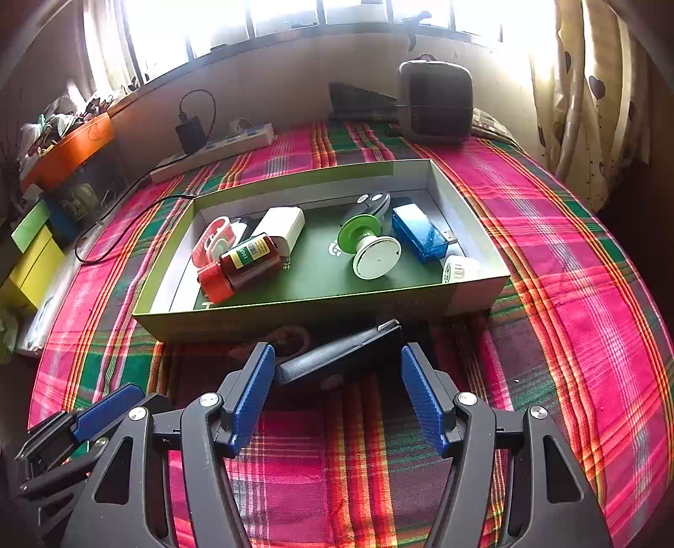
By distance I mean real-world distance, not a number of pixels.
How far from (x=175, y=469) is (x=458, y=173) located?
1.254ft

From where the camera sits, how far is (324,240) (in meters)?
0.208

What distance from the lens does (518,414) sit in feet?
0.217

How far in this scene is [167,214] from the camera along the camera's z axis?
0.960 feet

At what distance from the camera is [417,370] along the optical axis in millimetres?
92

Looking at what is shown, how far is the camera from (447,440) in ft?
0.202

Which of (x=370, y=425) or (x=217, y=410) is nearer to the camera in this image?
(x=217, y=410)

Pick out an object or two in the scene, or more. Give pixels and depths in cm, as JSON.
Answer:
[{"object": "green-and-white spool", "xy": [367, 242], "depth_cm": 16.4}, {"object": "white block", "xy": [281, 225], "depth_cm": 19.4}, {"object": "shallow green-floored box", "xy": [320, 314], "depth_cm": 13.5}, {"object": "red-capped brown bottle", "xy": [242, 264], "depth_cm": 16.1}, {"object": "red-and-white clip", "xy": [213, 240], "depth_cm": 18.1}, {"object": "blue case", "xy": [419, 232], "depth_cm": 17.9}]

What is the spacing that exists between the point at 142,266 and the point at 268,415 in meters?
0.224

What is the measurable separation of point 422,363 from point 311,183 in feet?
0.624

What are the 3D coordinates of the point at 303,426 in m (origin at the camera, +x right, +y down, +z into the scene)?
(-0.017, 0.076, 0.122)

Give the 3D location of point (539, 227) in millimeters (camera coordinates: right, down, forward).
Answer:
(205, -55, 196)

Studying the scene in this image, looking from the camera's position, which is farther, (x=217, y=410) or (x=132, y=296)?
(x=132, y=296)

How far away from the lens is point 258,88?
0.398 meters

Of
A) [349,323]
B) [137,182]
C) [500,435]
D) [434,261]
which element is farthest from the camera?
[137,182]

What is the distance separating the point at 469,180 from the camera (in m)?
0.257

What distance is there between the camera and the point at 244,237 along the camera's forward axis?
0.714 feet

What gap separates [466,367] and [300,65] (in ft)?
1.809
